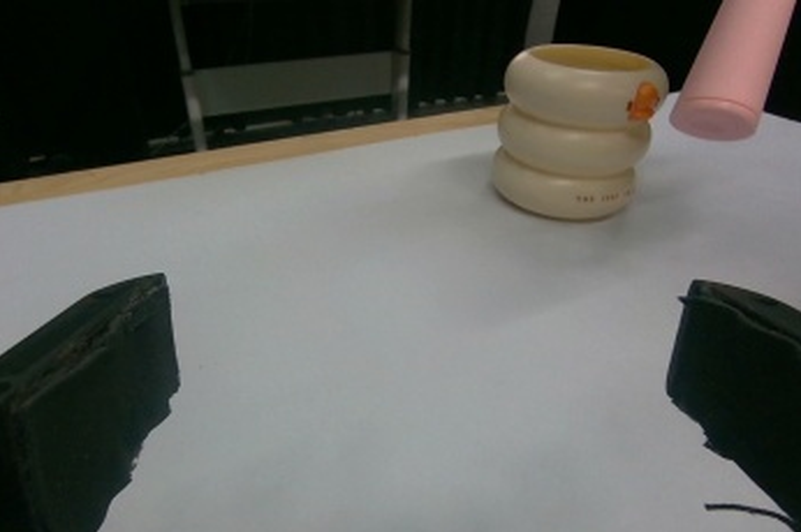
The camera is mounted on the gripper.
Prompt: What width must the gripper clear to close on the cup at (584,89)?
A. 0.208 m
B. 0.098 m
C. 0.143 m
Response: B.

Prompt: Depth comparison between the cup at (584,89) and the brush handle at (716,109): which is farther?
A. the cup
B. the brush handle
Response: A.

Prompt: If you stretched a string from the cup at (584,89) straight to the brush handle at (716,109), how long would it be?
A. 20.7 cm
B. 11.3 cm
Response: B.

